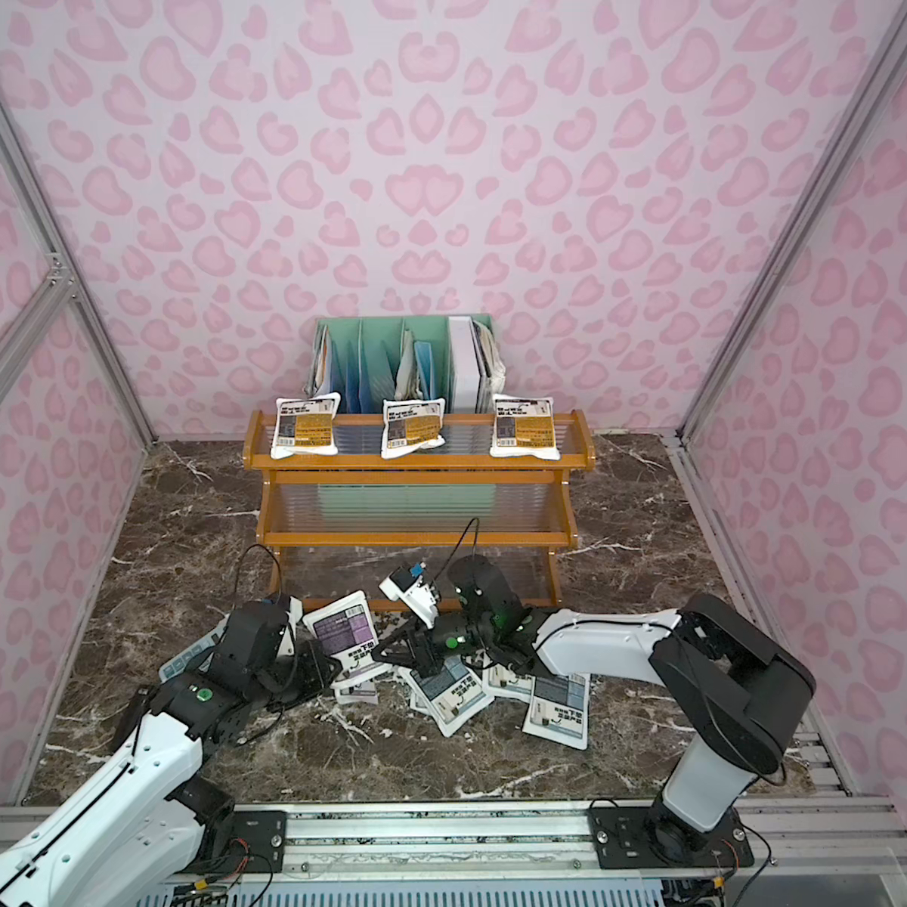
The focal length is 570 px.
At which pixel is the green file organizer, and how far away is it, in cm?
(458, 360), 97.6 cm
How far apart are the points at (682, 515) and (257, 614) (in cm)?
86.0
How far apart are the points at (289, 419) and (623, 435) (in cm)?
78.8
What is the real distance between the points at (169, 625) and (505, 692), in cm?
56.5
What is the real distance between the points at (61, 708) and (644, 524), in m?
1.05
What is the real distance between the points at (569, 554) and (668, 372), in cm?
45.0
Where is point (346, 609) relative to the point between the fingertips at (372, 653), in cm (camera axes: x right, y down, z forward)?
-3.9, -5.7, 2.7
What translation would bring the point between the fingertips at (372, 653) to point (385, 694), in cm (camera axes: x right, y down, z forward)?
1.8, 8.3, 6.2
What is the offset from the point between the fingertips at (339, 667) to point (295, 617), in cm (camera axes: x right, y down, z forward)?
-5.7, -8.1, -3.6
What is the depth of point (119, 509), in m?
1.17
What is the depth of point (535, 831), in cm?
76.9
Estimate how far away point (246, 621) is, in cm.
62.4
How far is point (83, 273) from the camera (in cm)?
97.8
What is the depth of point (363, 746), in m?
0.83
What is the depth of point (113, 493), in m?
1.16
